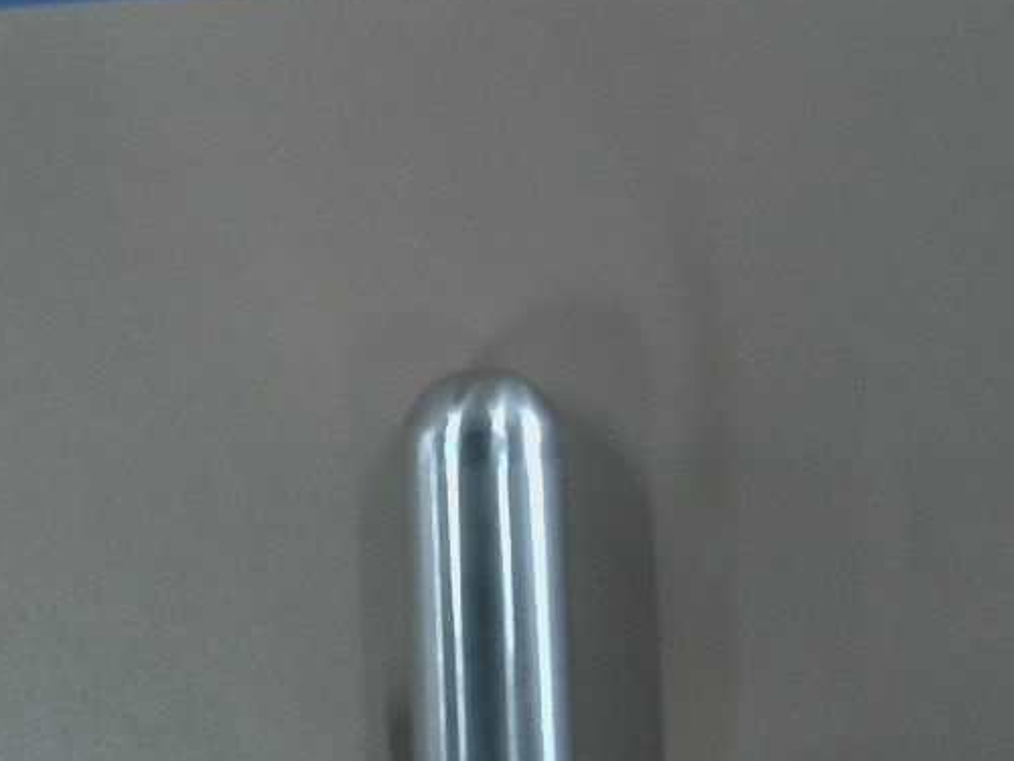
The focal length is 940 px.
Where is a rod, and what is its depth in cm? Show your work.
Position in the image: (493, 717)
Edges: (418, 621), (564, 616)
Span in pixels = sqrt((564 - 418)^2 + (621 - 616)^2) = 146 px
True span: about 2.2 cm
Distance = focal length * true span / span in pixels = 940 * 2.2 / 146 = 14.2 cm
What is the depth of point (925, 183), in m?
0.142
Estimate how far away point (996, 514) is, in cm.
14.5
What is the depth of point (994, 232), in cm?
14.1
